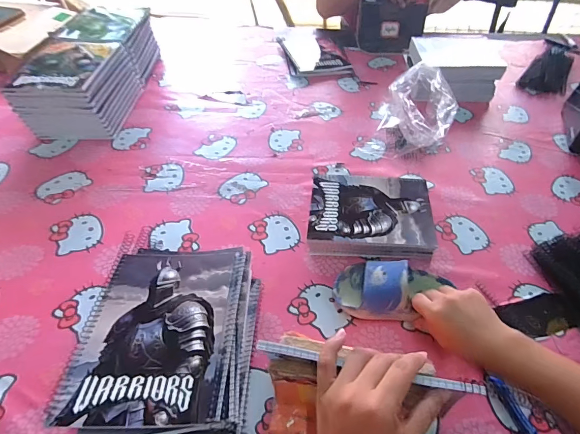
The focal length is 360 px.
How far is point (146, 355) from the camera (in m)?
0.400
